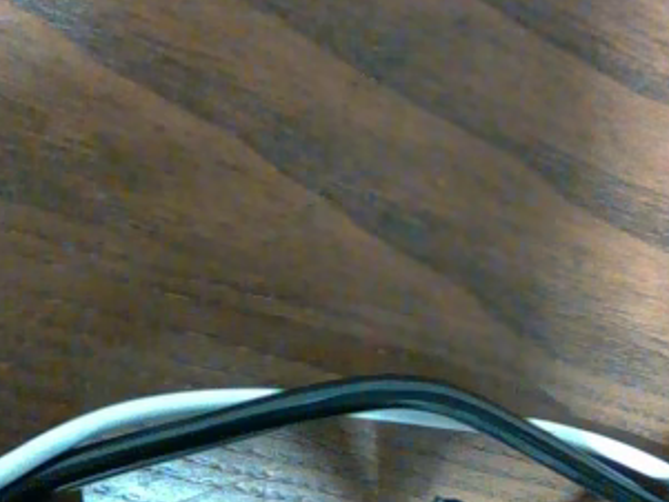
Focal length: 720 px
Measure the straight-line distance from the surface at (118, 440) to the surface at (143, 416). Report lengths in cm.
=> 0.4 centimetres
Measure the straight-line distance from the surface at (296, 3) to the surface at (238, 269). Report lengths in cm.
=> 3.3 centimetres
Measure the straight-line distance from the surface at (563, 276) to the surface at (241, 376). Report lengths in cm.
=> 4.7 centimetres
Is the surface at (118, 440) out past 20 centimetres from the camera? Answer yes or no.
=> no
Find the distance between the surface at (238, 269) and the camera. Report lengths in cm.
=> 9.1 centimetres
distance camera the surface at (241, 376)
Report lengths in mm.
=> 94 millimetres
